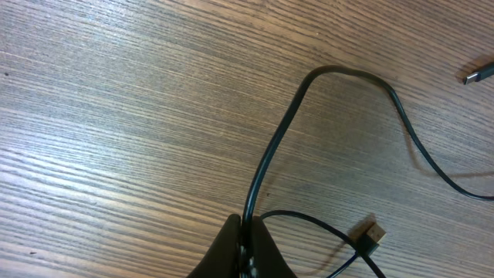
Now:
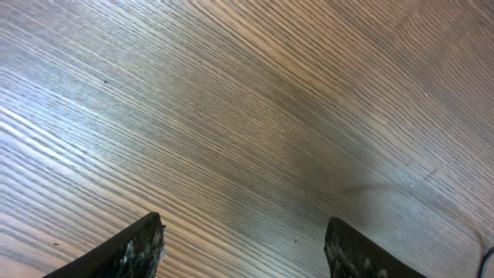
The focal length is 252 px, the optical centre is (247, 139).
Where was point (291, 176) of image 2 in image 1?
[235, 124]
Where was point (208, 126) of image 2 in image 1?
[128, 92]
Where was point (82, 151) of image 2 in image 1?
[17, 153]
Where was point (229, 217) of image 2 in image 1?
[188, 185]
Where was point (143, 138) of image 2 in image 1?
[69, 124]
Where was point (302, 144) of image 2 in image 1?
[233, 85]
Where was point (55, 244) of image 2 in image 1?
[32, 253]
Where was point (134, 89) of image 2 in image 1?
[39, 74]
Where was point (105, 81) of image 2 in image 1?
[6, 73]
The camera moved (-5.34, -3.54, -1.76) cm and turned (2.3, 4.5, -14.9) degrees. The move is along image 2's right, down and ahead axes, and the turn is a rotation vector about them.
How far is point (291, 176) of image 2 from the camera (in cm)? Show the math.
In image 1: (235, 124)
Lens distortion: small
Without the rotation = (235, 124) rotated by (-2.3, -4.5, 14.9) degrees = (218, 129)
Disparity in x = 218 - 291 = -73 px
Pixels from centre = 218 - 247 = -29 px
Depth = (focal length * move right - pixels from centre * move ahead) / disparity = (252 * (-5.34) - (-29) * (-1.76)) / (-73) = (-1345.68 - 51.04) / (-73) = -1396.72 / (-73) = 19.1 cm
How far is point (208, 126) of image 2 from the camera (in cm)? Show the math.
In image 1: (128, 92)
Lens distortion: small
Without the rotation = (128, 92) rotated by (-2.3, -4.5, 14.9) degrees = (120, 68)
Disparity in x = 120 - 208 = -88 px
Pixels from centre = 120 - 247 = -127 px
Depth = (focal length * move right - pixels from centre * move ahead) / disparity = (252 * (-5.34) - (-127) * (-1.76)) / (-88) = (-1345.68 - 223.52) / (-88) = -1569.2 / (-88) = 17.8 cm
